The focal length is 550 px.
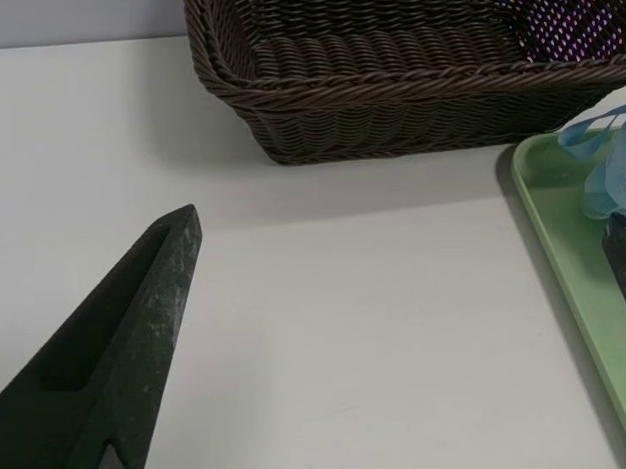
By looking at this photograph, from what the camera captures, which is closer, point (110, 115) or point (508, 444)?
point (508, 444)

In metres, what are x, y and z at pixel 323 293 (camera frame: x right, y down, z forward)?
(0.008, 0.036, 0.338)

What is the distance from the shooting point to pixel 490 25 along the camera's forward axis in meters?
0.469

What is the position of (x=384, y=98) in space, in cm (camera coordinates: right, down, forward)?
(4.0, -7.5, 29.9)

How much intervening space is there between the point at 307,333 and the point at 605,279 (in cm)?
19.5

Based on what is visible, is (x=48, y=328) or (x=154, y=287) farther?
(x=48, y=328)

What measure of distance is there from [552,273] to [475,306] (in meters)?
0.060

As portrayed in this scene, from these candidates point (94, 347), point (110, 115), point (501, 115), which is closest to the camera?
point (94, 347)

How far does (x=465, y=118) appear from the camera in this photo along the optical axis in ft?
1.185

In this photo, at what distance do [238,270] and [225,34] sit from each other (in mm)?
158

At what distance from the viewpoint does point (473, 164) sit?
0.397 m

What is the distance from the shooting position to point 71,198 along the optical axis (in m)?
0.384

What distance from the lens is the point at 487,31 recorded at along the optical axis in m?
0.466

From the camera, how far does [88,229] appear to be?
36.9cm

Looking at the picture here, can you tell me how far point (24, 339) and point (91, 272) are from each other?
0.053 metres

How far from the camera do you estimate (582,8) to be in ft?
1.283

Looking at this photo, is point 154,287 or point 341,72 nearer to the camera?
point 154,287

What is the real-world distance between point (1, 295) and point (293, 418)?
193 mm

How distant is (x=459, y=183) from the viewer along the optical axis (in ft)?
1.267

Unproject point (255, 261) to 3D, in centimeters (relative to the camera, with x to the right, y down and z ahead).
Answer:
(-3.5, 1.8, 35.2)

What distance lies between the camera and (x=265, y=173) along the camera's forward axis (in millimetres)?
393

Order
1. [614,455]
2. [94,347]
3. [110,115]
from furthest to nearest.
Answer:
[110,115] → [614,455] → [94,347]

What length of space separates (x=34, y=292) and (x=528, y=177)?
1.099 feet
